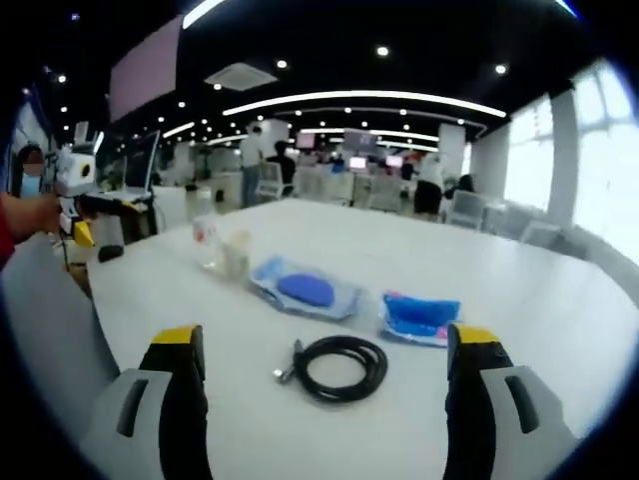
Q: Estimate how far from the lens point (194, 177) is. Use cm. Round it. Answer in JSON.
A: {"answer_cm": 460}
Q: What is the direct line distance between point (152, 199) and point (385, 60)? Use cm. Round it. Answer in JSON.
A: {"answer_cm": 351}
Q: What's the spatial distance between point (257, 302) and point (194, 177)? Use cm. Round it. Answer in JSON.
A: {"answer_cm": 559}
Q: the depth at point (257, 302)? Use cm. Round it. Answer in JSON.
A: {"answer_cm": 34}
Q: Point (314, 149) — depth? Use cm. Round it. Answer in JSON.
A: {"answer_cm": 362}
